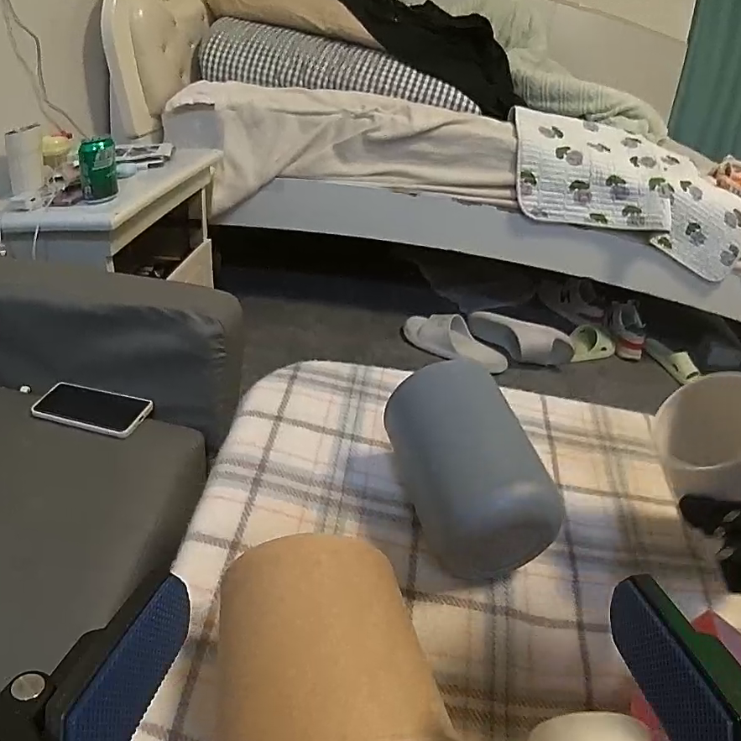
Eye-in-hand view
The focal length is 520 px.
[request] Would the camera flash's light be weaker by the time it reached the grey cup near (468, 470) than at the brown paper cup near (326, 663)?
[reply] yes
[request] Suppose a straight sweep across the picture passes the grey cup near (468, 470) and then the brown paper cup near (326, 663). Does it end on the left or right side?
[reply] left
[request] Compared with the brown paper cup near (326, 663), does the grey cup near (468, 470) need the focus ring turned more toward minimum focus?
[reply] no
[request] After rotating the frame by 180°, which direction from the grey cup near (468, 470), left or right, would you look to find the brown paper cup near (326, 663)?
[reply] right
